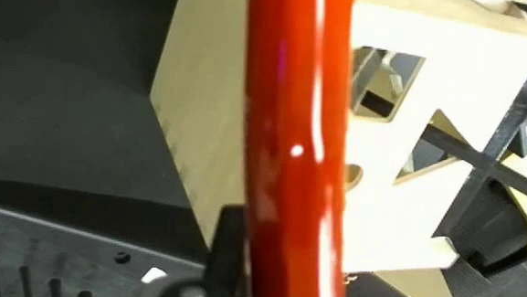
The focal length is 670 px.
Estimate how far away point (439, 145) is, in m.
0.322
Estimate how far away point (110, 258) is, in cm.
42.3
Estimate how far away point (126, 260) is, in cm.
42.9
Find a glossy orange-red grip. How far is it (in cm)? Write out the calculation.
Pixel: (302, 79)
Opposite edges: (246, 81), (348, 85)
Size in the image = sqrt((348 - 246)^2 + (85 - 81)^2) = 102 px
Actual size ≈ 1.7 cm
Depth = focal length * actual size / size in the image = 670 * 1.7 / 102 = 11.2 cm
